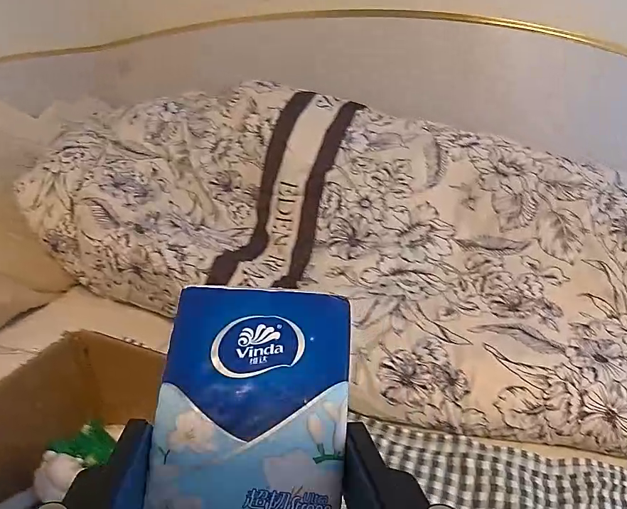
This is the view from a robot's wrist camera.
[INFO] measured depth of the tissue pack: 9.4 centimeters
[INFO] camera distance difference the surface at (x=328, y=136) vs the cardboard box at (x=48, y=409): 42.8 centimeters
